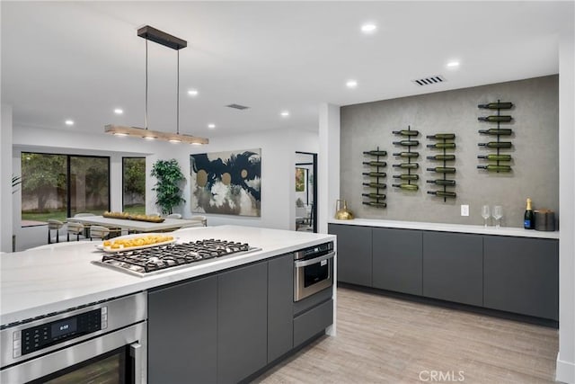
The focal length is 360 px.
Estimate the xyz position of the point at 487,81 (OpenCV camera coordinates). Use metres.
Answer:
(2.24, -1.24, 4.04)

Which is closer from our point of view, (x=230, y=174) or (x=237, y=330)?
(x=237, y=330)

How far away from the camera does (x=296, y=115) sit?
6227mm

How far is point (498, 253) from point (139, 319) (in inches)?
139

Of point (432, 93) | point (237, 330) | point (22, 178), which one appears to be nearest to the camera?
point (237, 330)

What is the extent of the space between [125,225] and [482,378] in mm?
5135

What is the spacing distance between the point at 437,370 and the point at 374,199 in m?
2.61

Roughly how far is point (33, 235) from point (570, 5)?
33.2 ft

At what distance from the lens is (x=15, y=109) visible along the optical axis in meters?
5.66

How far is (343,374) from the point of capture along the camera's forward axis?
2.66 m

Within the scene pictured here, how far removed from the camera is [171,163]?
9.75m

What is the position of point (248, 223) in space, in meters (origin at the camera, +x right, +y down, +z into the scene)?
(-0.91, 0.73, 8.35)

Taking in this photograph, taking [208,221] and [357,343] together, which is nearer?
[357,343]

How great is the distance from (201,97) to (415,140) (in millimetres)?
2929

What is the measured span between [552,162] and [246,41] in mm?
3380

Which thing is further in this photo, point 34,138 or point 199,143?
point 34,138

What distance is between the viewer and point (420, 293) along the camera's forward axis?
4250 millimetres

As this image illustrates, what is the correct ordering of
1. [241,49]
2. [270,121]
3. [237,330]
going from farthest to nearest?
[270,121] > [241,49] > [237,330]

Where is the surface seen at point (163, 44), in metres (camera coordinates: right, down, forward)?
(-0.99, -1.18, 2.88)

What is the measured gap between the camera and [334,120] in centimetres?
526

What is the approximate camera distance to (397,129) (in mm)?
4859

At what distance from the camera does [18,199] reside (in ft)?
25.8

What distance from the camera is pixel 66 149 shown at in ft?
27.3
